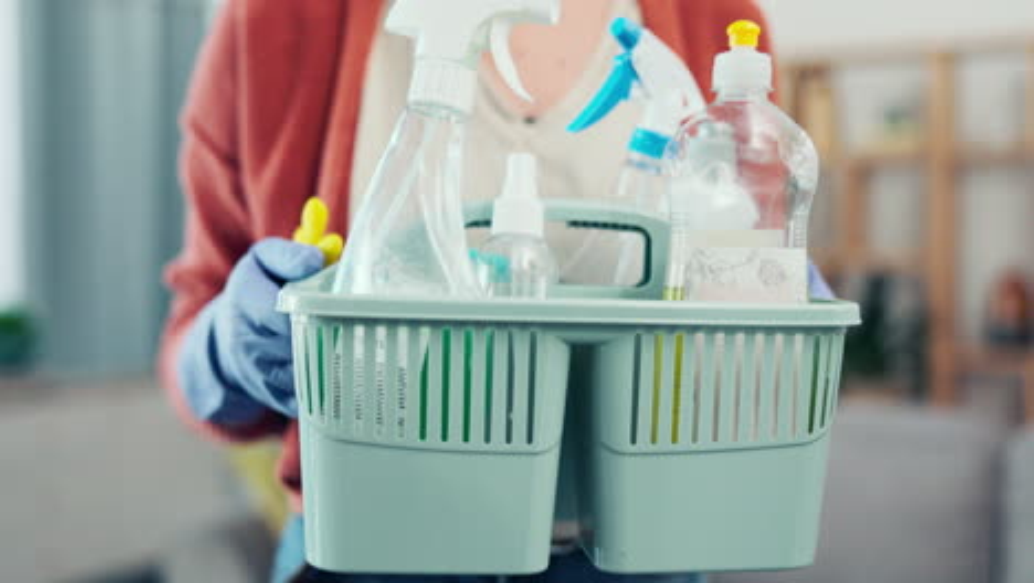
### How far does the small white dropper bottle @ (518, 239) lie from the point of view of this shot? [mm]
Approximately 855 mm.

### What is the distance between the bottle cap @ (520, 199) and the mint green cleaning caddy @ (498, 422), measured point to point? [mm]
~138 mm

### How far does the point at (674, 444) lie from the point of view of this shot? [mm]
Estimated at 806 mm.

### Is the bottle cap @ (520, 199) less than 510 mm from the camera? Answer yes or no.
No

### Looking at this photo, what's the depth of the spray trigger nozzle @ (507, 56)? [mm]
The camera is 864 mm from the spray trigger nozzle @ (507, 56).

